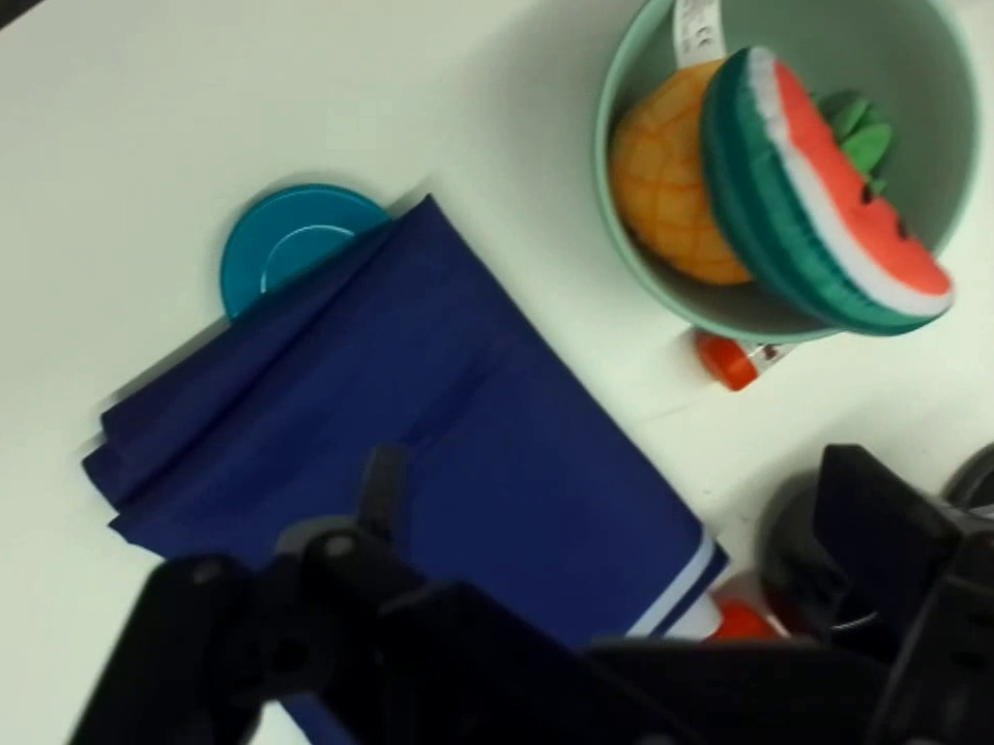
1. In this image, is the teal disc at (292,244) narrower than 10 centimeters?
yes
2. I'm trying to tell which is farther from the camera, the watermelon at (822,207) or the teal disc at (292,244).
teal disc
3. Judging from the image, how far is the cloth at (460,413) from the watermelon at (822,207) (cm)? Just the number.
19.4
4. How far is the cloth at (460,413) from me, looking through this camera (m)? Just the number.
0.394
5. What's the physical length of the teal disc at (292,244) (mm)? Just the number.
80
